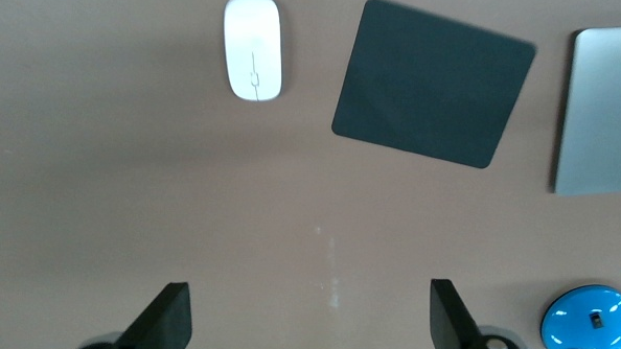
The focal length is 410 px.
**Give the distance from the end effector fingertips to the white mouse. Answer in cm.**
32.5 cm

